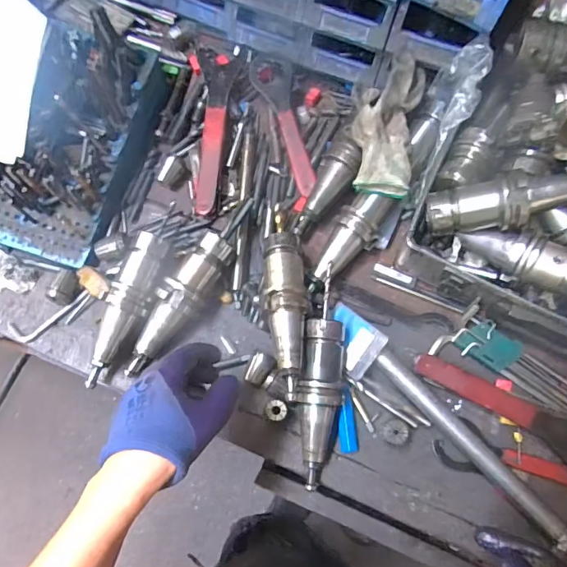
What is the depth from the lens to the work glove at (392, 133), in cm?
54.2
